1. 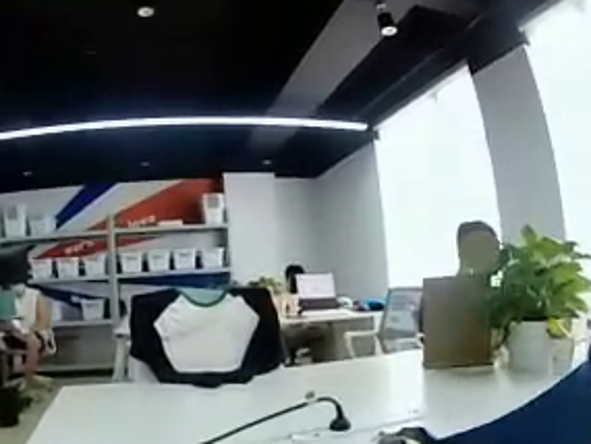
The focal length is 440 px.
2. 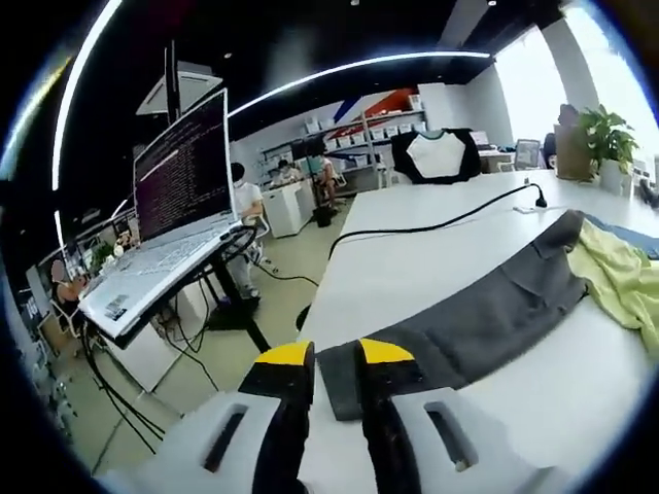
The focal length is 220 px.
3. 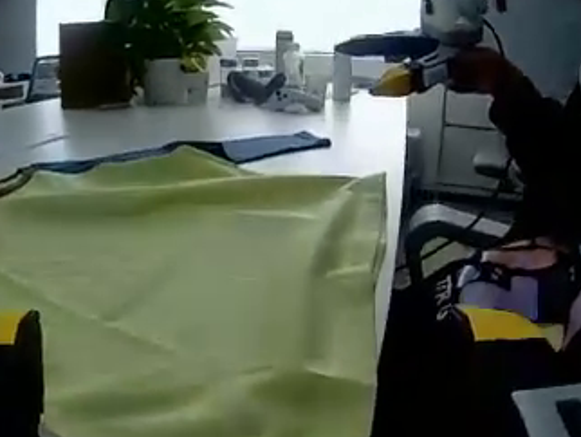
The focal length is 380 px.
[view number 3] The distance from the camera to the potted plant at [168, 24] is 0.90 metres.
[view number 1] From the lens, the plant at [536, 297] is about 0.97 metres away.
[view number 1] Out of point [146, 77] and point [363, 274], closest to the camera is point [146, 77].
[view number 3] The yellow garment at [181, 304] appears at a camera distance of 0.21 metres.
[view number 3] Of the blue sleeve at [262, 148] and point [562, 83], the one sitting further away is point [562, 83].
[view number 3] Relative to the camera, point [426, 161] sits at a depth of 2.27 metres.
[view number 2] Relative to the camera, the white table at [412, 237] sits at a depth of 0.40 metres.
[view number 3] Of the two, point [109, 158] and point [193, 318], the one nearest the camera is point [193, 318].
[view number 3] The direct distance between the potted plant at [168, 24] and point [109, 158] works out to 0.63 metres.
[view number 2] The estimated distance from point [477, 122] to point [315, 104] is 3.93 metres.
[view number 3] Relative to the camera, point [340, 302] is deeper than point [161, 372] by 0.06 metres.
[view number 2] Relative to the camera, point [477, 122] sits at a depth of 3.63 metres.
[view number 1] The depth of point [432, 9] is 2.85 metres.
